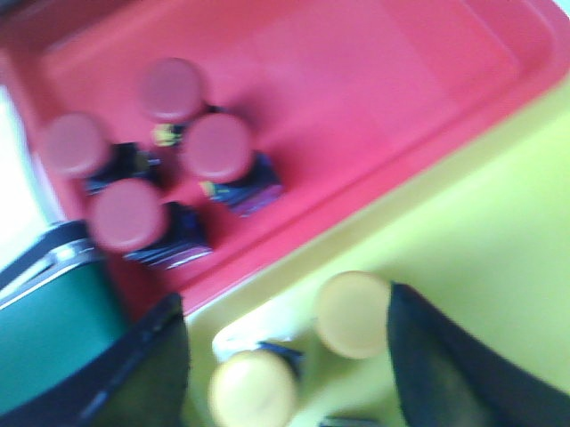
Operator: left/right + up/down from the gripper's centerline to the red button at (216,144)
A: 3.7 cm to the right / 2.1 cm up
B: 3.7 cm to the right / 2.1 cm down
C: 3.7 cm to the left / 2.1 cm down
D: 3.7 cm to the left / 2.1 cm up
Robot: D
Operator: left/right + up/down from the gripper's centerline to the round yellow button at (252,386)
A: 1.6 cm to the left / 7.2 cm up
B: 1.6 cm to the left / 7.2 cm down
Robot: B
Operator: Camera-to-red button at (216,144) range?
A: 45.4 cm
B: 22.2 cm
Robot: B
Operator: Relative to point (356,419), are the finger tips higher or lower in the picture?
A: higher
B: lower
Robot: A
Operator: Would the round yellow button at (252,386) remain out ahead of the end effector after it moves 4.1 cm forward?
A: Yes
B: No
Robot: A
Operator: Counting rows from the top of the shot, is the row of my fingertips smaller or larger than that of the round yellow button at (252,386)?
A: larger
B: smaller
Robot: B
